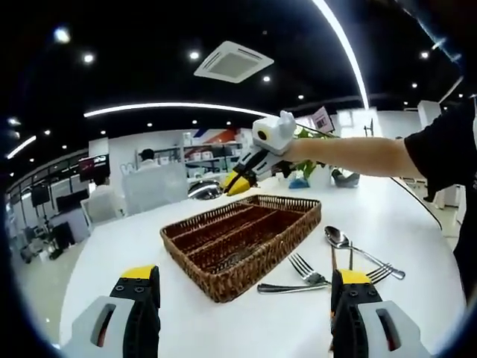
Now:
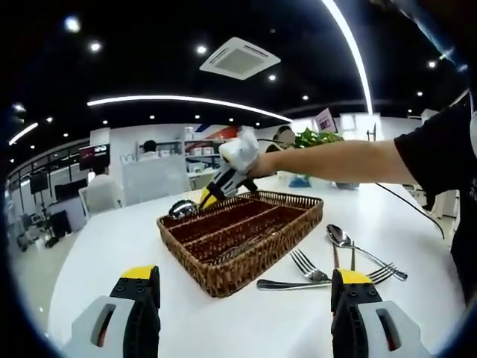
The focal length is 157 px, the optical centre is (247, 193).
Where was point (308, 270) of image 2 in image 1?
[306, 273]
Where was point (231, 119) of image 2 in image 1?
[228, 123]
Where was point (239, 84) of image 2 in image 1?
[234, 87]
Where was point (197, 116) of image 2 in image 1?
[194, 121]
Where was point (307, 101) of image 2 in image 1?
[302, 100]
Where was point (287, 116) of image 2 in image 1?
hidden
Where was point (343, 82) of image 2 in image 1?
[338, 79]
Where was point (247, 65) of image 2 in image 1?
[241, 68]
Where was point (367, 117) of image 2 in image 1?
[364, 112]
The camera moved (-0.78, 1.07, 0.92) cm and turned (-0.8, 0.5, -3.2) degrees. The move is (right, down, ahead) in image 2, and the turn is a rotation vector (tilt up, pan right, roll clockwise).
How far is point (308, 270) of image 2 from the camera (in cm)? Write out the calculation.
Same point in image 1: (306, 273)
Lens distortion: too large to triangulate
Depth by eye ≈ 19.5 cm
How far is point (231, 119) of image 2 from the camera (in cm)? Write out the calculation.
Same point in image 1: (228, 123)
Lens distortion: too large to triangulate
Depth by eye ≈ 507.7 cm
